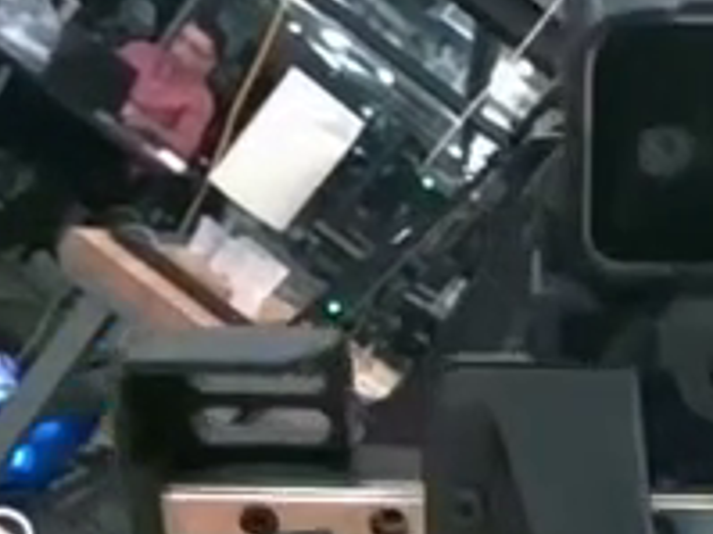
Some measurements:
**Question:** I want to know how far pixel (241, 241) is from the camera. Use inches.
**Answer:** around 89.6 in

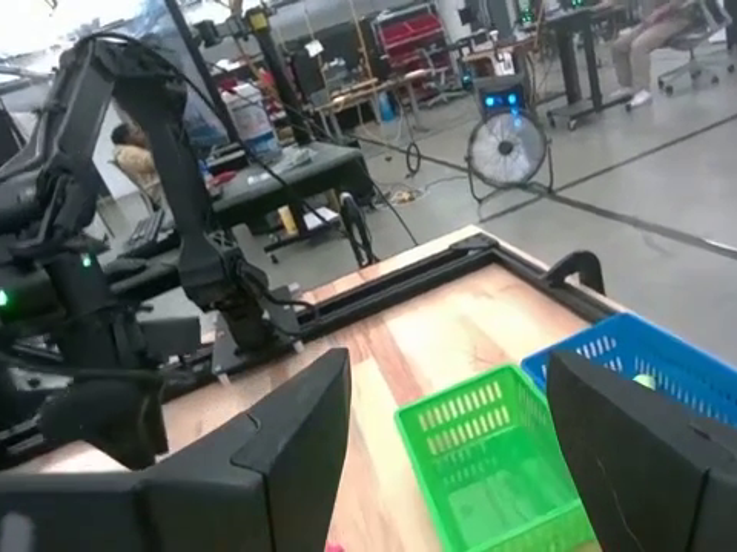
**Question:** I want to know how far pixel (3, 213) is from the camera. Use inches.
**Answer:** around 15.9 in

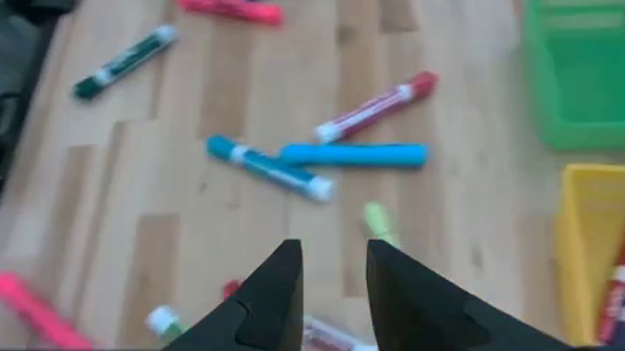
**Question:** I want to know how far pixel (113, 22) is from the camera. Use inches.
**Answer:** around 19.4 in

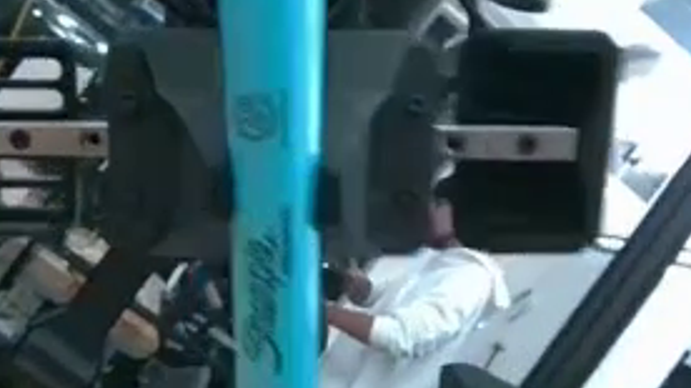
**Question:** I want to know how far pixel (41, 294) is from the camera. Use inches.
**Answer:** around 69.7 in

